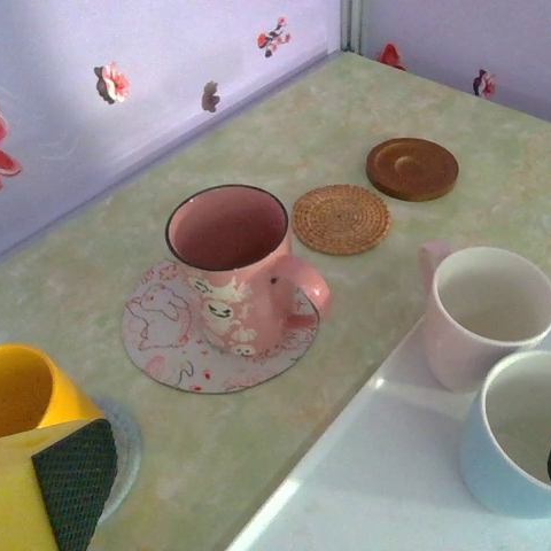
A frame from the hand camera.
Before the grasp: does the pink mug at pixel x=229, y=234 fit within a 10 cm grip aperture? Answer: Yep.
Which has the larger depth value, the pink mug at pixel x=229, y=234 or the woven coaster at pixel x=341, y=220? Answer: The woven coaster.
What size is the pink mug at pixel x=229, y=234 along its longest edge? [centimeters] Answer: Roughly 13.5 cm.
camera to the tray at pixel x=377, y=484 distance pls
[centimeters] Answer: Roughly 31.9 cm.
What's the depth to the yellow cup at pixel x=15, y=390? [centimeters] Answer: Roughly 29.6 cm.
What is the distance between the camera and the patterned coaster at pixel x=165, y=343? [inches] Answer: Roughly 15.6 in.
